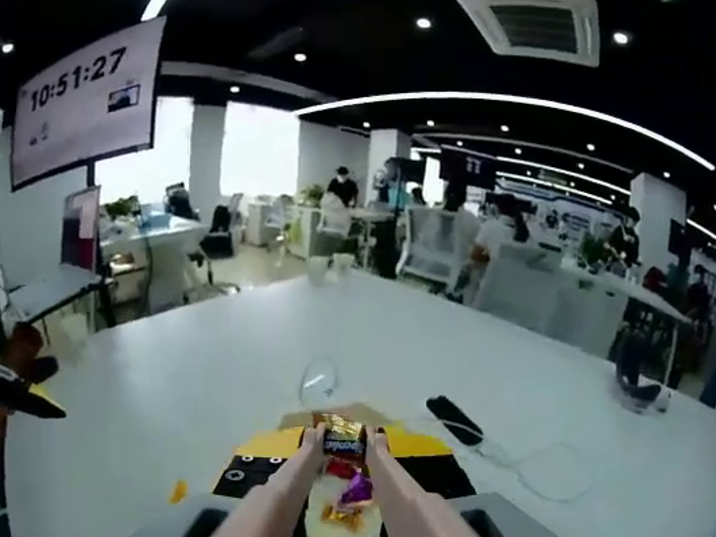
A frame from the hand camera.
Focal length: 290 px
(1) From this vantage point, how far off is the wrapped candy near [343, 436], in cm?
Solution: 10.8
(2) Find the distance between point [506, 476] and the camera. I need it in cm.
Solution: 27.7
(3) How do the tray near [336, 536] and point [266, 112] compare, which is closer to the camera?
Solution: tray near [336, 536]
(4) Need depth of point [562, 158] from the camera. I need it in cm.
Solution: 453.9
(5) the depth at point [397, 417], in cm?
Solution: 39.6
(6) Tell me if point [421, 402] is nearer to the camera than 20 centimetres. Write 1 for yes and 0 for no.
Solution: 0
